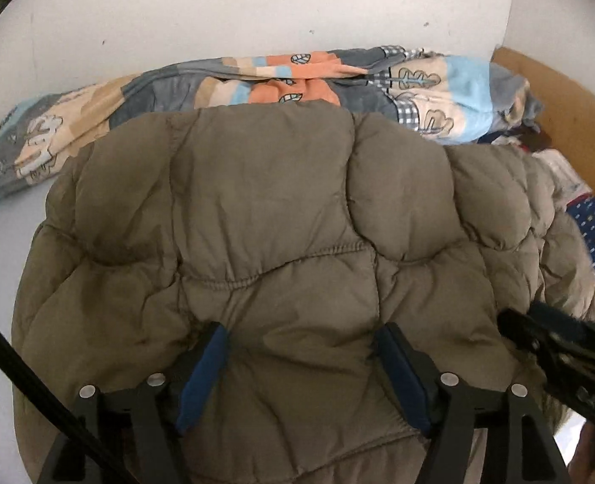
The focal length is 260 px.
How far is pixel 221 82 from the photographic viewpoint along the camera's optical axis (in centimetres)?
38.8

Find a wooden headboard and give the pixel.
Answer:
(579, 115)

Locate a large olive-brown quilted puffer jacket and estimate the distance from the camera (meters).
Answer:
[287,237], 0.120 meters

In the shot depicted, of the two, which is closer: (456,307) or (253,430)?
(253,430)

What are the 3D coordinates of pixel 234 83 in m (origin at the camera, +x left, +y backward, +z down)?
(0.114, -0.396, -0.287)

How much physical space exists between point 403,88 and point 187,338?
0.595 m

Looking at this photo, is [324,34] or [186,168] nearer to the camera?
[186,168]

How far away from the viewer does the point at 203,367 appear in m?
0.078

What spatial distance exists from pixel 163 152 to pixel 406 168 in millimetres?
135

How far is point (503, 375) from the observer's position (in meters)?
0.090

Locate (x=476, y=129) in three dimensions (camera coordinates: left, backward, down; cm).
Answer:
(-42.2, -47.0, -27.6)

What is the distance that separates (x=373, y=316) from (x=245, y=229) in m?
0.071

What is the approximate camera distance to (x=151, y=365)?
0.297 feet

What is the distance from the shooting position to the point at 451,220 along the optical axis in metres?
0.149

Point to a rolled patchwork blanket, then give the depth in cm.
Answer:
(263, 85), 41.6 cm

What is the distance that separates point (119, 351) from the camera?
0.088m

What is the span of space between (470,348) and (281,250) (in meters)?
0.107

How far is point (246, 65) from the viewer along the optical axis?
44.1cm

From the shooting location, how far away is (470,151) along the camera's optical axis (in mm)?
165

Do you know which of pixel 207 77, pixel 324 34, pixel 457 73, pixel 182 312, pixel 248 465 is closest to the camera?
pixel 248 465
